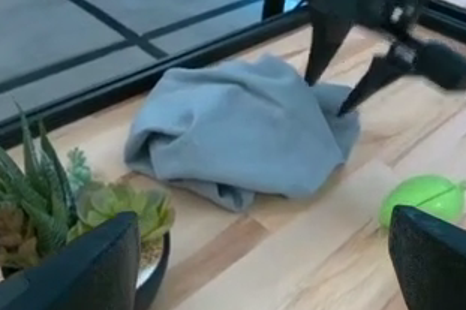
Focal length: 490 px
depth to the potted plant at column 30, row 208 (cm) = 26.1
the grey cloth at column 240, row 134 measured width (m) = 0.186
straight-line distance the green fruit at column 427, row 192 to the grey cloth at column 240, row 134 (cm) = 15.8
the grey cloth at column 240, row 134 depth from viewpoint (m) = 0.410
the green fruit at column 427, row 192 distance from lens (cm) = 38.7
